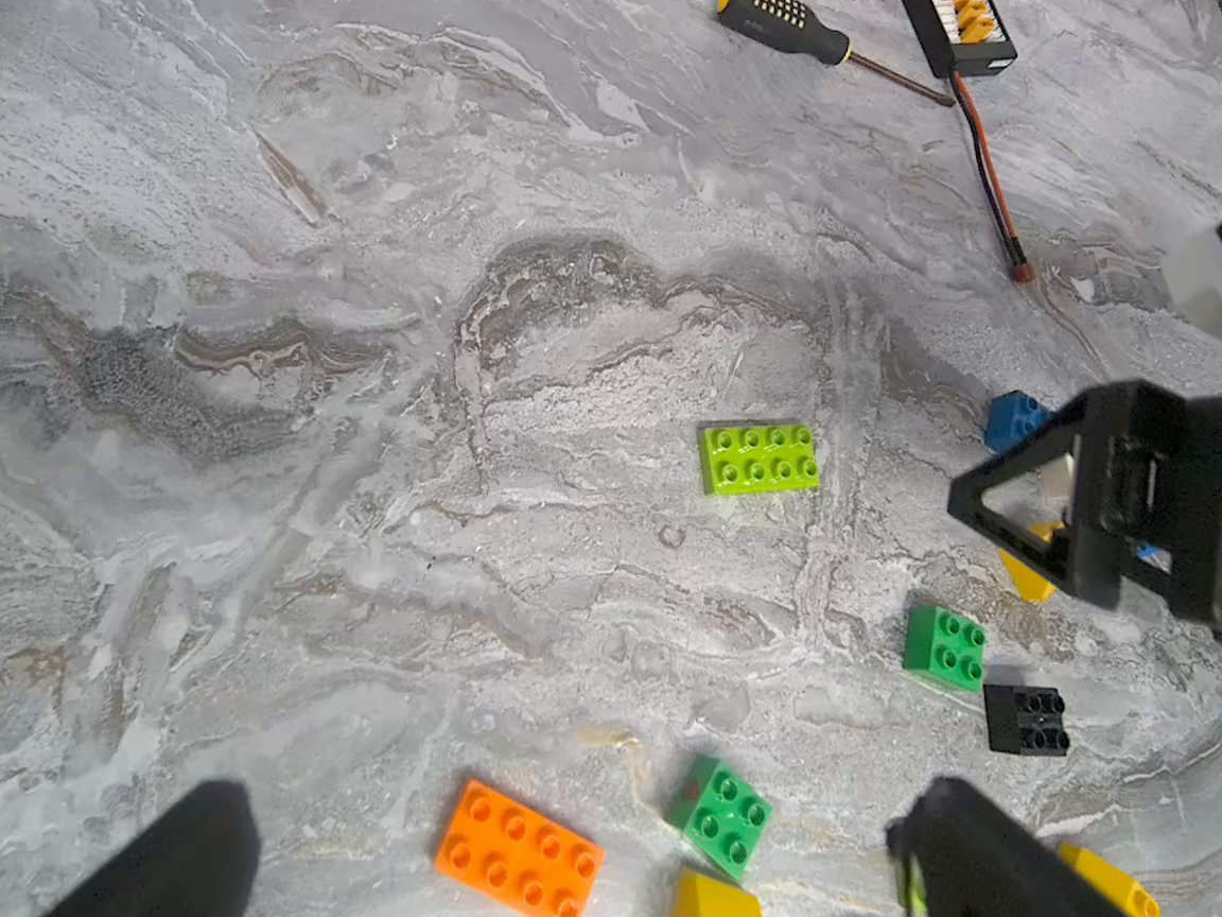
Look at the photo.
Which is horizontally closer to the image's left edge, the lime-green brick seen at x=754, y=460 or the lego seen at x=528, y=862? The lego.
Listing them right to left as the camera sees them, which should I name first, the lime-green brick seen at x=754, y=460 or the lego seen at x=528, y=862? The lime-green brick.
